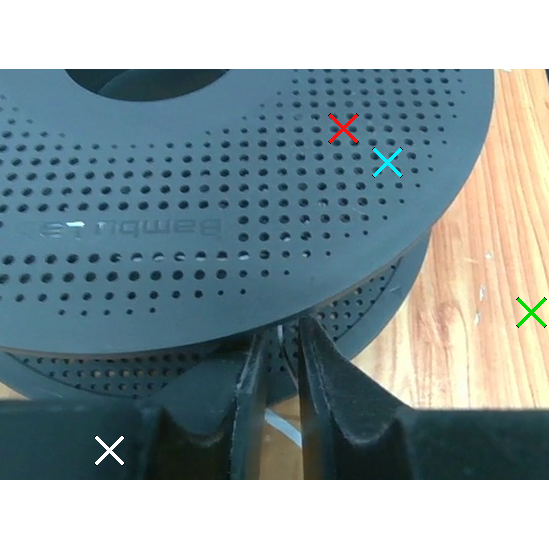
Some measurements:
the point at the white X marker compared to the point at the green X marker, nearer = the point at the white X marker
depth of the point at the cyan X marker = 12 cm
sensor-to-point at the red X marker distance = 13 cm
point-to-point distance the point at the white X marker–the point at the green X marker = 18 cm
